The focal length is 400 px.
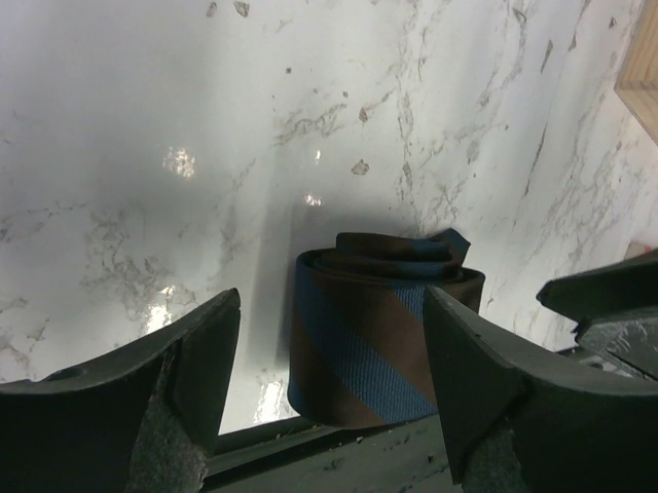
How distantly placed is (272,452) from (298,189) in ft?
0.485

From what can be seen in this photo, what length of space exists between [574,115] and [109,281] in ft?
1.139

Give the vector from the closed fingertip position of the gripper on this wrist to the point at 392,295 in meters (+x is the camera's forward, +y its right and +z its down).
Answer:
(0.015, 0.025, 0.001)

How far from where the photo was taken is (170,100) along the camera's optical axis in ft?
0.454

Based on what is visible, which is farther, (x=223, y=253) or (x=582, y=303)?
(x=582, y=303)

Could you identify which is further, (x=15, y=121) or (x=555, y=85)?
(x=555, y=85)

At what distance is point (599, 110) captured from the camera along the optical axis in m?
0.347

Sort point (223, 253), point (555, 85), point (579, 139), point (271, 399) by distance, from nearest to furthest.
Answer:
1. point (223, 253)
2. point (271, 399)
3. point (555, 85)
4. point (579, 139)

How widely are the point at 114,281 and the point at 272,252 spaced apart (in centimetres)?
6.5

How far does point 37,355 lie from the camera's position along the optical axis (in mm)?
136

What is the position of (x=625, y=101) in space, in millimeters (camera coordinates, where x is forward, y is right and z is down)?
(368, 269, -136)

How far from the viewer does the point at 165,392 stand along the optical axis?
0.084 meters

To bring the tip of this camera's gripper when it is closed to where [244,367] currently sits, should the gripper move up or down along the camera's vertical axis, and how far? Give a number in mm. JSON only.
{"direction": "down", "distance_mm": 38}

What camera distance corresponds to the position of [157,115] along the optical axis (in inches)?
5.41

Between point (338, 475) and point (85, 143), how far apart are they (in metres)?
0.240

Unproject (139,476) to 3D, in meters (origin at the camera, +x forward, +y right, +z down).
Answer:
(0.075, -0.037, 0.043)

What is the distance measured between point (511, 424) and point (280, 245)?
0.129 meters

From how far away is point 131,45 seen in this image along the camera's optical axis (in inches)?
4.99

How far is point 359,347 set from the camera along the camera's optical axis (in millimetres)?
166

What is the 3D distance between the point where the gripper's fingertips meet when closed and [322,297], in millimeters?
18

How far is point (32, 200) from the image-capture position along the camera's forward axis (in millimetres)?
123

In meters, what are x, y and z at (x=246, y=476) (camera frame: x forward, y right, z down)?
(0.211, -0.047, 0.121)

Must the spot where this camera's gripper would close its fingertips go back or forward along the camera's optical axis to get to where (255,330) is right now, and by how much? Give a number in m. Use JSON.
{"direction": "forward", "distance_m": 0.040}

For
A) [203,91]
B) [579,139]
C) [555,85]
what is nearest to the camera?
[203,91]

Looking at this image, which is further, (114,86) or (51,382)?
(114,86)

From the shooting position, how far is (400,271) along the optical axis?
174mm

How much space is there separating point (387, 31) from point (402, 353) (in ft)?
0.480
